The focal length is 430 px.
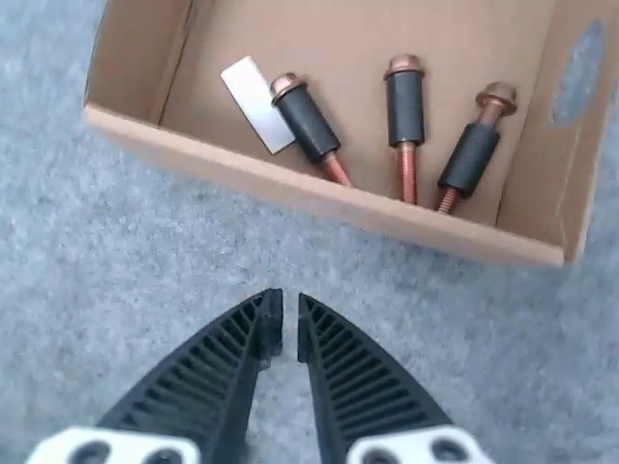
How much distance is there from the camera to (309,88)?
0.230 m

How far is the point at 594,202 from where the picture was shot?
0.757 feet

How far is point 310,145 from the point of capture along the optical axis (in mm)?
213

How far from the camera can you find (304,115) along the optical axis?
8.37 inches

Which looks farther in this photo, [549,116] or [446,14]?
[446,14]

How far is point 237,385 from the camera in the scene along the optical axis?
0.306 ft

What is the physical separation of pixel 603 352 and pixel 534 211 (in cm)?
9.2

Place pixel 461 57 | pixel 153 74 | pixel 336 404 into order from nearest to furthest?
pixel 336 404 → pixel 153 74 → pixel 461 57

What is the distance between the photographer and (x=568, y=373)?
22.3 cm

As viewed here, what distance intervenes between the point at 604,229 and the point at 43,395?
298 mm

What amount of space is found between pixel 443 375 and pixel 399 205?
0.356 ft

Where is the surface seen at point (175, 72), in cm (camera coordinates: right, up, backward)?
(-7.4, 8.3, -22.7)

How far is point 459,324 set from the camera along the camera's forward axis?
22.4 cm

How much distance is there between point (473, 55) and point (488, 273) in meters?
0.116

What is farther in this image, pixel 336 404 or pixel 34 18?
pixel 34 18

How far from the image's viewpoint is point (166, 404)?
3.35 inches

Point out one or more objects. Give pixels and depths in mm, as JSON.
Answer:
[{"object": "cardboard box", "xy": [320, 193], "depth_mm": 160}]

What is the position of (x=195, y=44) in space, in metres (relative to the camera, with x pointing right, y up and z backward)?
(-0.064, 0.098, -0.229)
